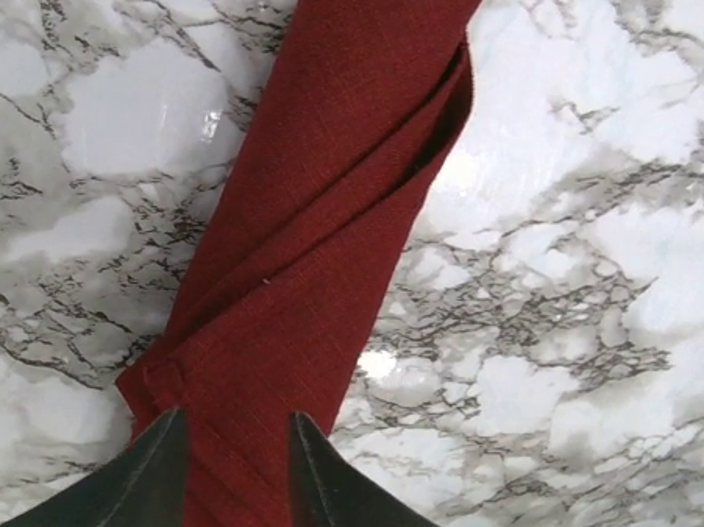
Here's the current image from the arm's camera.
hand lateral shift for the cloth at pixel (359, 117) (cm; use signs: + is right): 3.6
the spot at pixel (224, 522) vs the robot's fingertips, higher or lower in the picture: lower
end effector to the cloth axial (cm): 8.8
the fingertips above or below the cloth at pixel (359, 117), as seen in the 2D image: below
